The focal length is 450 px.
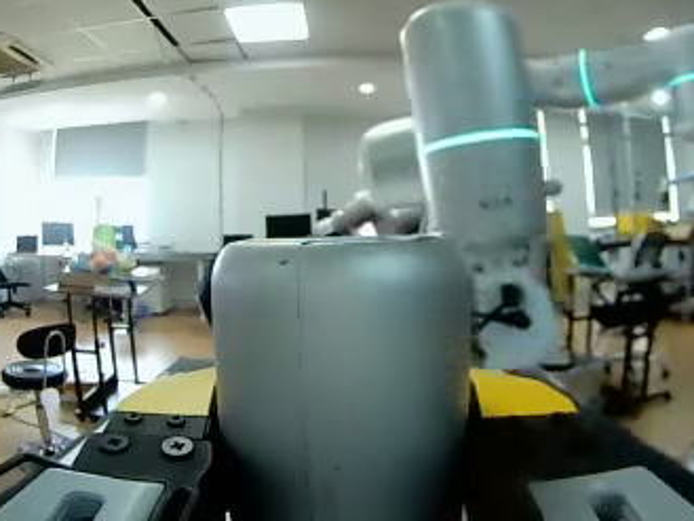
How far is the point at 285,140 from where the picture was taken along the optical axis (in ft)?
15.988

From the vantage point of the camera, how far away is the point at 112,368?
262.4 cm

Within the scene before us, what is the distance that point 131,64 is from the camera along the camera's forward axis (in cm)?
366.7

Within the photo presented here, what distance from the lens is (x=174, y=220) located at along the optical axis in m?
4.833

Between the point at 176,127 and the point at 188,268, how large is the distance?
5.472 ft

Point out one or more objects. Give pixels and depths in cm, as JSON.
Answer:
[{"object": "probe", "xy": [340, 441], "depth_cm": 7.5}]

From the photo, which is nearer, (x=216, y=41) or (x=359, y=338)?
(x=359, y=338)

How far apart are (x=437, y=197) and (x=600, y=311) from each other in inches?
98.82

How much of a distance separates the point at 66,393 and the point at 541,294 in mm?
2865

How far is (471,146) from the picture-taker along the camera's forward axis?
293 mm

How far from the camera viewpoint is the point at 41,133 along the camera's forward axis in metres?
4.786

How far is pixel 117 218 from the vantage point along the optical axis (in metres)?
4.776

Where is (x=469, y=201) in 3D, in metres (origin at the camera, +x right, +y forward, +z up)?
(0.085, 0.300, 0.039)

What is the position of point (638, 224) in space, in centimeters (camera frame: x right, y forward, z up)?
(301.3, 393.7, 25.1)

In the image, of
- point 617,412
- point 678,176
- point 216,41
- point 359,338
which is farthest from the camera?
point 678,176

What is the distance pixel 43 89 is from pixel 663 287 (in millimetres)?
5635

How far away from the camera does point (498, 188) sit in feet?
0.961

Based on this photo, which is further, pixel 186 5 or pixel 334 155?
pixel 334 155
